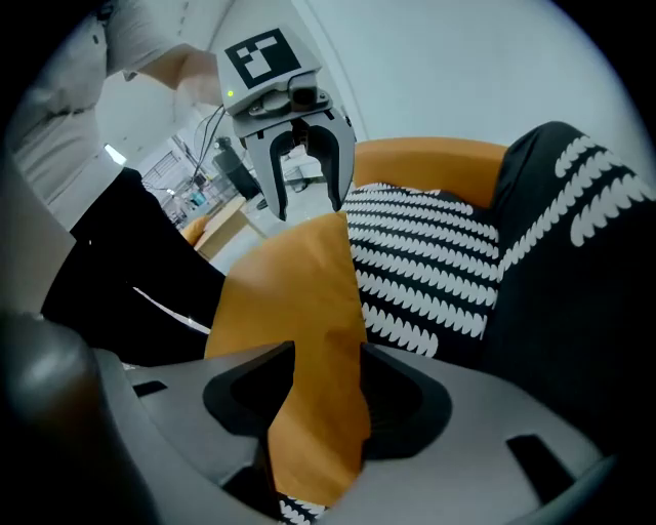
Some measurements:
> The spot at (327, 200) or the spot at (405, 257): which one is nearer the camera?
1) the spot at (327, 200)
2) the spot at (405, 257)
2
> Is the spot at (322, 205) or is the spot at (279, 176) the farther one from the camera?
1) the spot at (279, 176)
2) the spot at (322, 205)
2
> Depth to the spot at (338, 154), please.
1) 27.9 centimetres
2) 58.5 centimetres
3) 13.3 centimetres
3
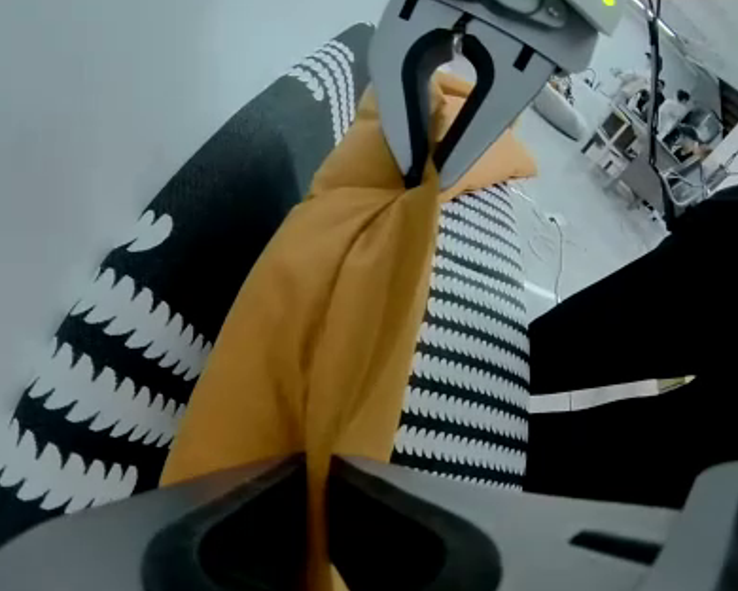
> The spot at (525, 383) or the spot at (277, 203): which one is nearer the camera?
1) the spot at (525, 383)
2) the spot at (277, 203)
2
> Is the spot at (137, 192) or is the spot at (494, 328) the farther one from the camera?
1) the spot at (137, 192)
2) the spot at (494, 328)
2
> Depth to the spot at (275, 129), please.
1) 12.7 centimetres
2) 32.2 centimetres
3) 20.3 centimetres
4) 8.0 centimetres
2
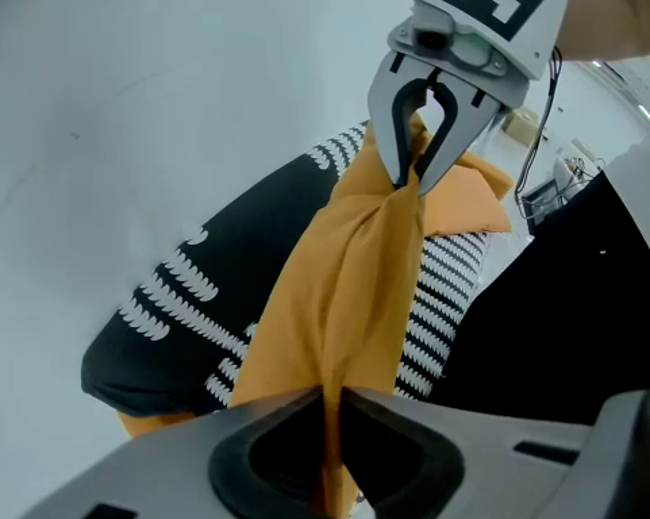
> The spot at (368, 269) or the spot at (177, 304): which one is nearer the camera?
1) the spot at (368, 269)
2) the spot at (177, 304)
1
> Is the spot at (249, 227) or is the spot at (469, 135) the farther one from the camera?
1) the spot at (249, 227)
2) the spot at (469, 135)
1
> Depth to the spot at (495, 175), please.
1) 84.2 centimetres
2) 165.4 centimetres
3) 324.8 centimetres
1
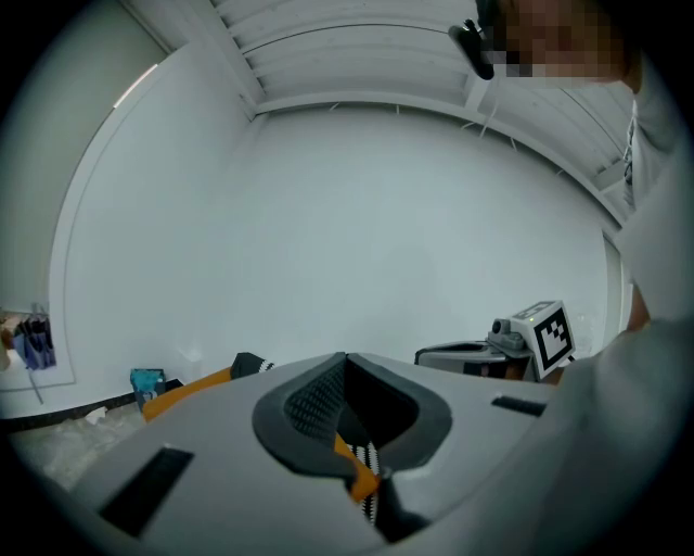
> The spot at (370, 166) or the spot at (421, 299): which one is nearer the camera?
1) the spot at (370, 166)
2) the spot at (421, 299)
2
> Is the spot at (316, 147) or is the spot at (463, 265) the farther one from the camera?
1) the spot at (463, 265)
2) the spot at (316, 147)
2
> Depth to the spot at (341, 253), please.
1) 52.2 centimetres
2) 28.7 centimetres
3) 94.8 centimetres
3
